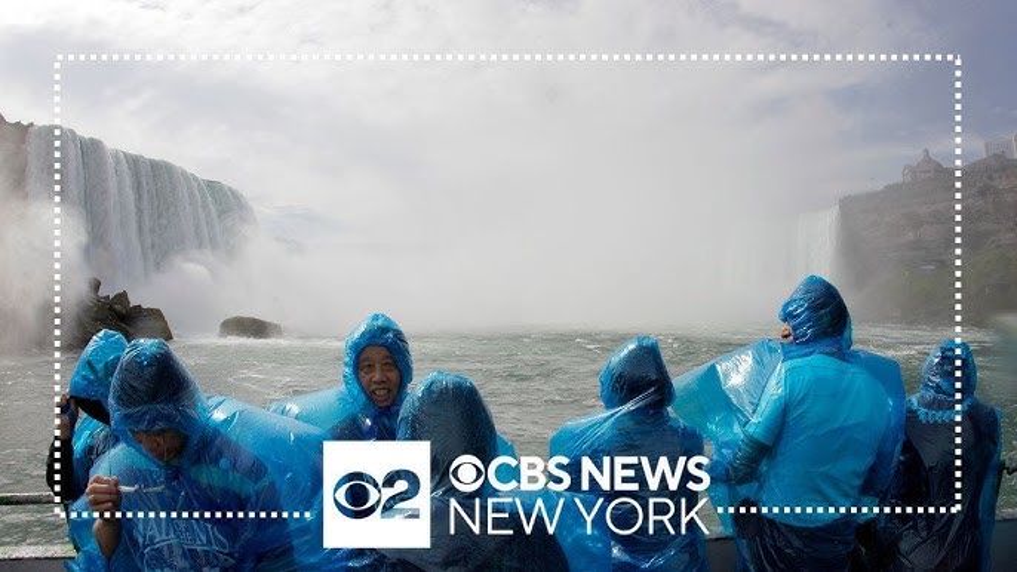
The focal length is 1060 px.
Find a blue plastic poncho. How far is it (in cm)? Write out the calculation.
Pixel: (801, 418)
Opposite edges: (795, 291), (810, 543)
Span in the image = sqrt((810 - 795)^2 + (543 - 291)^2) = 252 px
Actual span: about 91.8 cm
Distance from the camera = focal length * actual span / span in the image = 1060 * 91.8 / 252 = 386.1 cm
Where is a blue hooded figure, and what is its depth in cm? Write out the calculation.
Pixel: (92, 409)
Opposite edges: (67, 500), (108, 331)
Span in the image = sqrt((108 - 67)^2 + (500 - 331)^2) = 174 px
Actual span: about 59.4 cm
Distance from the camera = focal length * actual span / span in the image = 1060 * 59.4 / 174 = 361.9 cm
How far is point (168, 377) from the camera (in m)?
3.039
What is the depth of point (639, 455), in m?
3.615
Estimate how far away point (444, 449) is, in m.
2.953
